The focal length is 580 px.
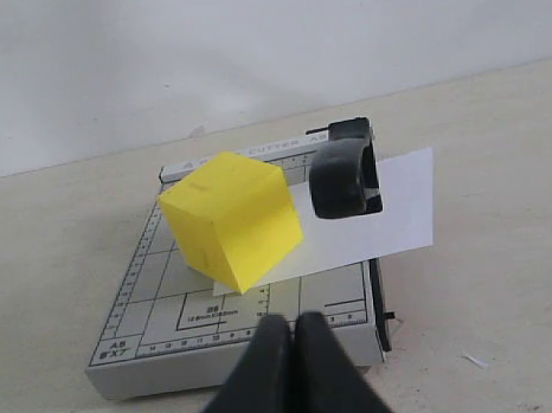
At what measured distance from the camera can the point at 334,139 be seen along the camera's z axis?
482mm

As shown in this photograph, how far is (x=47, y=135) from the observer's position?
697mm

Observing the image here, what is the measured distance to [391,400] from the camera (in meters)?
0.327

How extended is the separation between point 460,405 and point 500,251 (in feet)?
0.409

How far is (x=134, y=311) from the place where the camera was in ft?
1.289

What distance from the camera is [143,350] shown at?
1.186ft

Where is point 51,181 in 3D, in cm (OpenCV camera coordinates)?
(-26.5, -3.0, 70.3)

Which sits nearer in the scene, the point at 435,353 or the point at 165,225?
the point at 435,353

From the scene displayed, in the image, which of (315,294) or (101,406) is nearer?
(315,294)

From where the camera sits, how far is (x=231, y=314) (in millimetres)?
365

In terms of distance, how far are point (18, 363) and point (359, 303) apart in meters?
0.271

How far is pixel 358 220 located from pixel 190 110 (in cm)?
32.3

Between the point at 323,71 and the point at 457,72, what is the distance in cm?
14.0

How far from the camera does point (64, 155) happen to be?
2.342 ft

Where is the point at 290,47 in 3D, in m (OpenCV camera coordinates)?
(0.015, -0.165, 0.604)

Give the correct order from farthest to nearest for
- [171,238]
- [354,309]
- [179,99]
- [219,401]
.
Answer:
[179,99] → [171,238] → [354,309] → [219,401]

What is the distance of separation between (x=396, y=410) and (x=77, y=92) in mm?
501

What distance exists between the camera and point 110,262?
524mm

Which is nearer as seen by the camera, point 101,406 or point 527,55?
point 101,406

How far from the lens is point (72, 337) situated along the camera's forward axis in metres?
0.454

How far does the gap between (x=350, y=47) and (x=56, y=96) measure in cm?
33.0

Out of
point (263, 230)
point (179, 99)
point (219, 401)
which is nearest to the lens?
point (219, 401)

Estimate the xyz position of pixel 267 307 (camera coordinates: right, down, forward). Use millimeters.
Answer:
(-5, 62, 360)
